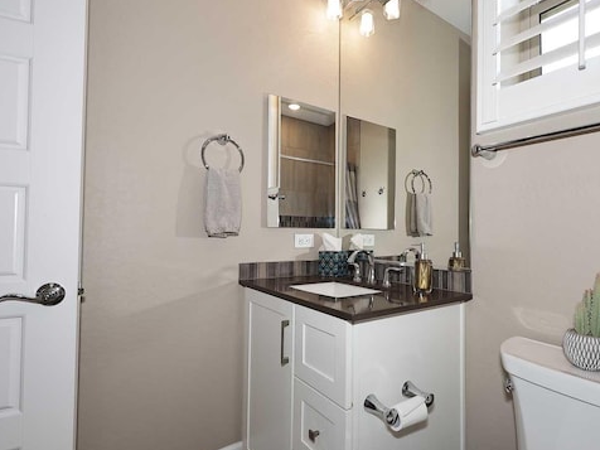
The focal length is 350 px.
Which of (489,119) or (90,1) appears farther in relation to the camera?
(90,1)

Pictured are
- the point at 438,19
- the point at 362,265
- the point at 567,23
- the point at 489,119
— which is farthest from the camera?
the point at 362,265

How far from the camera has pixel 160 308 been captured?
5.25 feet

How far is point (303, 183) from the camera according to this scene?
1968mm

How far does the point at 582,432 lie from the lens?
74cm

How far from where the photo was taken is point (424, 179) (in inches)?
58.6

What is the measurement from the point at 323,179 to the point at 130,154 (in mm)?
988

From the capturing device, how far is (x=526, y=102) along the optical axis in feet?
3.46

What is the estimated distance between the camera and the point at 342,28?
6.87ft

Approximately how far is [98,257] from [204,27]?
115 centimetres

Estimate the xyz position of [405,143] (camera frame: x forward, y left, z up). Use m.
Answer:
(1.66, -0.53, 0.40)

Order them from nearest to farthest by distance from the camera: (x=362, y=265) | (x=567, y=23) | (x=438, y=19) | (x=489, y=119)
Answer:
1. (x=567, y=23)
2. (x=489, y=119)
3. (x=438, y=19)
4. (x=362, y=265)

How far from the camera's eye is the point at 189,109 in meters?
1.66

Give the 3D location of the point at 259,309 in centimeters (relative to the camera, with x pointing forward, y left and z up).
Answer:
(157, 17, -38)

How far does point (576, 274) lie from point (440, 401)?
0.63 meters

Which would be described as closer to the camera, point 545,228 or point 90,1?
point 545,228

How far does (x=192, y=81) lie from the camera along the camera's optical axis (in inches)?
65.8

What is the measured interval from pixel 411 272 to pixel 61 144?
4.57 ft

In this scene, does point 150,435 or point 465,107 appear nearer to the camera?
point 465,107

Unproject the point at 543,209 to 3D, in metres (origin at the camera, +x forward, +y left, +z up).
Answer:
(1.02, -0.79, 0.05)

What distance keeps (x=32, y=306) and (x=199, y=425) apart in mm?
911

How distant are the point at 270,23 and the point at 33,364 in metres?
1.79

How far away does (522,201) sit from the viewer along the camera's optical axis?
1082 millimetres
